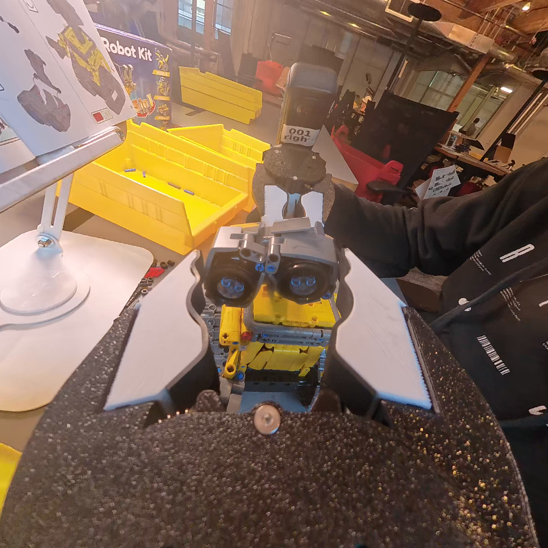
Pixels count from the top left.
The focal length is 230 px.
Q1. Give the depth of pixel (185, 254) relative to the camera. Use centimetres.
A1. About 36.8 cm from the camera.

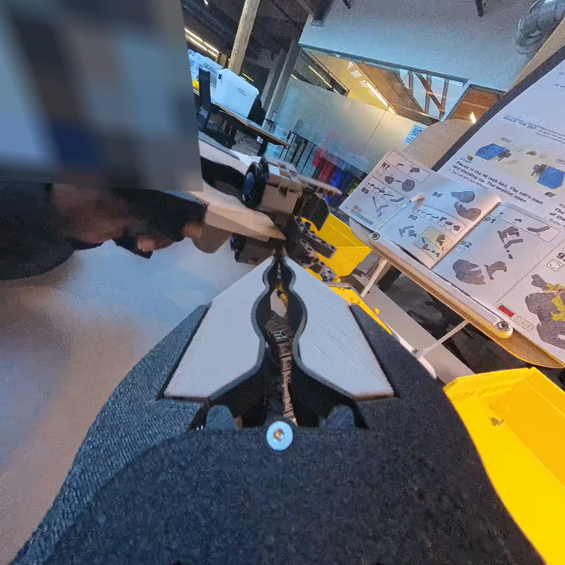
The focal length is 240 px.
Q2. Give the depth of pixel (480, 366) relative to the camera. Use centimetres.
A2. About 212.1 cm from the camera.

